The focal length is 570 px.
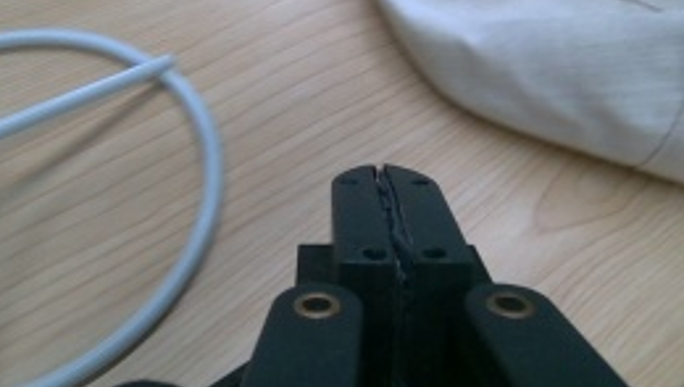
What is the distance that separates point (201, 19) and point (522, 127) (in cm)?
12.6

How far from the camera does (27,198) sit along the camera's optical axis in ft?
0.56

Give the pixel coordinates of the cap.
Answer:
(632,11)

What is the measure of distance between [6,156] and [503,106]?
163 millimetres

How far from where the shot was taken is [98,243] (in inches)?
6.50

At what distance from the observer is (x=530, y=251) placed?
17.2cm

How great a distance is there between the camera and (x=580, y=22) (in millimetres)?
181

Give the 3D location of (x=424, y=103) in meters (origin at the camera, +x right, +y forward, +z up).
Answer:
(0.029, 0.200, 0.031)

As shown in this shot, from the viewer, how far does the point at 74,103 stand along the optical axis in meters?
0.18

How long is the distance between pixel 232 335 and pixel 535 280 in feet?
0.28

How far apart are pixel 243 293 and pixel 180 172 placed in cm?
4.6

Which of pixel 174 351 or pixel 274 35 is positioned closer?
pixel 174 351

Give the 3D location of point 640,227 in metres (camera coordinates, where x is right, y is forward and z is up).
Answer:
(0.091, 0.178, -0.010)

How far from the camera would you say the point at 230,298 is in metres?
0.16

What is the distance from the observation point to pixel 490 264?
0.17 m

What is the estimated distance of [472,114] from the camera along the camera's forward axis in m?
0.20

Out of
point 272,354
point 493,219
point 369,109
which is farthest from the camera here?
point 369,109

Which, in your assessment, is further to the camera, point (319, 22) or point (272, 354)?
point (319, 22)
